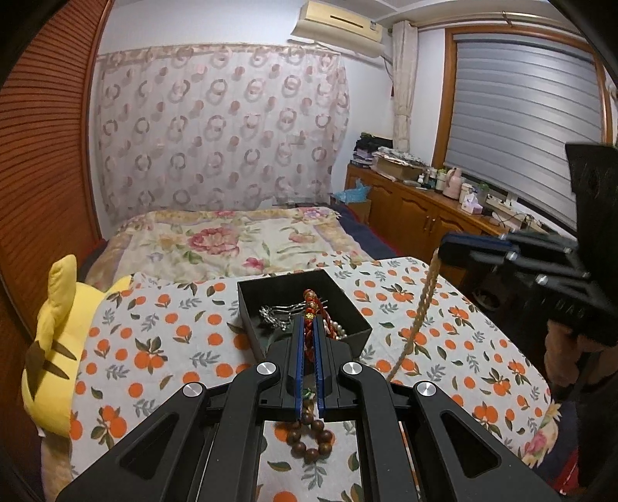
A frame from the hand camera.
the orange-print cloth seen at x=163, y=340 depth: 10.3 in
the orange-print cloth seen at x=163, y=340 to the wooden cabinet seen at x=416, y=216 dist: 66.4 in
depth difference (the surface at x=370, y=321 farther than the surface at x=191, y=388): 11.2 in
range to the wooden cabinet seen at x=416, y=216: 61.7 in
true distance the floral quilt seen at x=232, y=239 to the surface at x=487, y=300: 66.2 in
